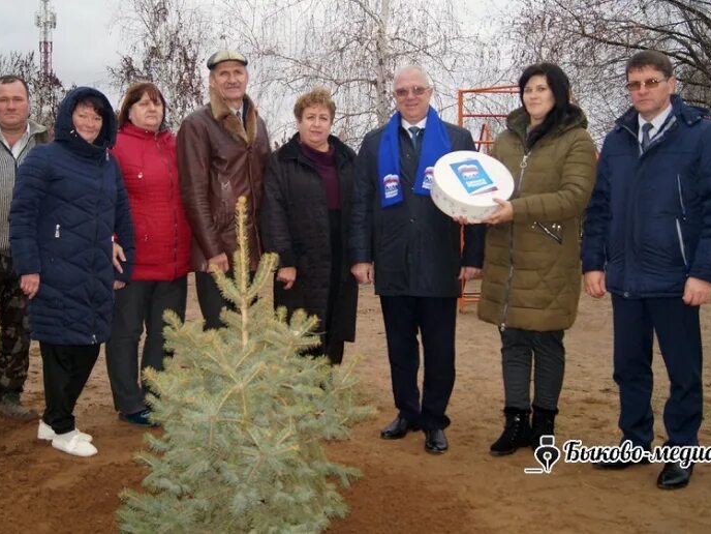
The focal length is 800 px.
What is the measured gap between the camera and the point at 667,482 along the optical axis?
4337 mm

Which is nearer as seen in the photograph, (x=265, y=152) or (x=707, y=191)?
(x=707, y=191)

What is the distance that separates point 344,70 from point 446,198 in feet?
30.6

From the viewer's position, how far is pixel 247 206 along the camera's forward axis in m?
5.00

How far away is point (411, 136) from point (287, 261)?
42.7 inches

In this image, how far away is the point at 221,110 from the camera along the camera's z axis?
4982 millimetres

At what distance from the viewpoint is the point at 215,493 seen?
2929mm

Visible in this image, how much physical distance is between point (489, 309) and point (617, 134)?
125 centimetres

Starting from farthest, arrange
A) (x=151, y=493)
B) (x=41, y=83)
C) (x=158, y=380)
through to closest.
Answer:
1. (x=41, y=83)
2. (x=151, y=493)
3. (x=158, y=380)

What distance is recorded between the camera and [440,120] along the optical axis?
194 inches

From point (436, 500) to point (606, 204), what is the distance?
1.96 meters

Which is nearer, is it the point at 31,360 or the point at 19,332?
the point at 19,332

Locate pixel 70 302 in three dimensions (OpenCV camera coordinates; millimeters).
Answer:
(-1617, 202, 4471)

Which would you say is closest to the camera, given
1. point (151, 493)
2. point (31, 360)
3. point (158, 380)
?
point (158, 380)

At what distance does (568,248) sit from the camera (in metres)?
4.67

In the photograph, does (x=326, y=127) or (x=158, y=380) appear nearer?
(x=158, y=380)

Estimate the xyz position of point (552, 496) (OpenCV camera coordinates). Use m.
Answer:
(1.03, 1.20, 4.23)

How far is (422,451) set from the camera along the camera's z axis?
4.90m

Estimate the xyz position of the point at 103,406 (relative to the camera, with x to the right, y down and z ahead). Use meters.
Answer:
(-1.88, 1.04, 5.89)

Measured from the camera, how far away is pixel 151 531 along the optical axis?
3.03m

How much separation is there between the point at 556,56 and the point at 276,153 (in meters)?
16.5

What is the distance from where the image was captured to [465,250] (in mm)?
4940

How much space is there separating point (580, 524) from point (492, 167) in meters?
2.00
